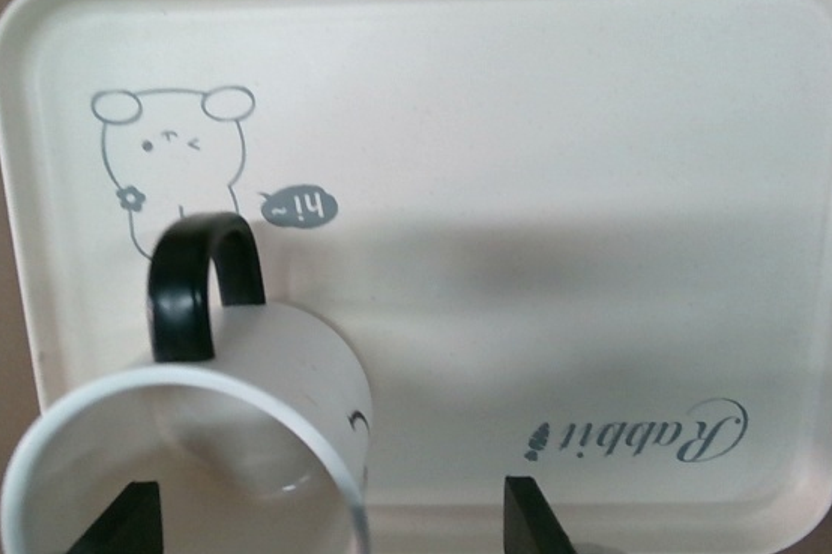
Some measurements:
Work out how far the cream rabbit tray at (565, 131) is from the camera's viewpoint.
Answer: Estimated at 206 millimeters.
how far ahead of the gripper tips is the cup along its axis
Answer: 60 millimeters ahead.
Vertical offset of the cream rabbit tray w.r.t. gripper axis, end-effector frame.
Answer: You need 108 millimeters up.
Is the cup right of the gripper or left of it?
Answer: Left, judging by the image.
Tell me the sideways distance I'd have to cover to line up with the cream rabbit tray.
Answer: Close to 79 millimeters right.
